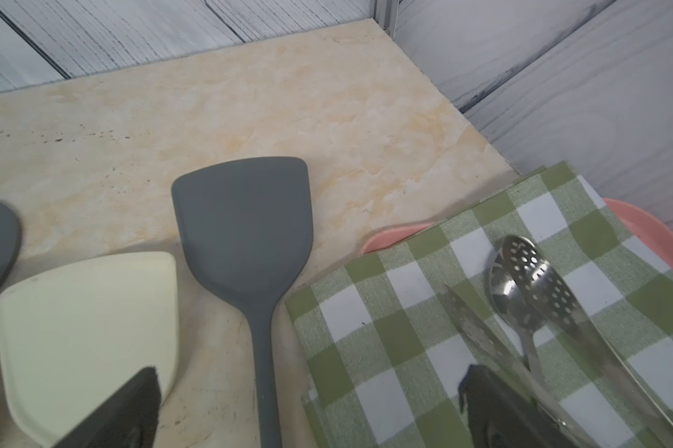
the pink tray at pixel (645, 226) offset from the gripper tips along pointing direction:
105 mm.
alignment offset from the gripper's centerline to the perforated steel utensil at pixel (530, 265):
Right by 127 mm and down by 30 mm.
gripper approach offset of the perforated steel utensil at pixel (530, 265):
86 mm.
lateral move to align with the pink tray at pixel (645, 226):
Right by 205 mm.
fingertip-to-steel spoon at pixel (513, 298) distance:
142 mm.
